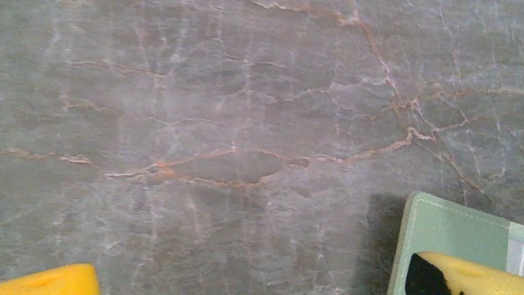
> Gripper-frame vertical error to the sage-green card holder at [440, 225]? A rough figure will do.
Down by 4 cm
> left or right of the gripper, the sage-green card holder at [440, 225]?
Right
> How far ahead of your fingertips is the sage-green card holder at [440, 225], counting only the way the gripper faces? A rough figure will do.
7 cm
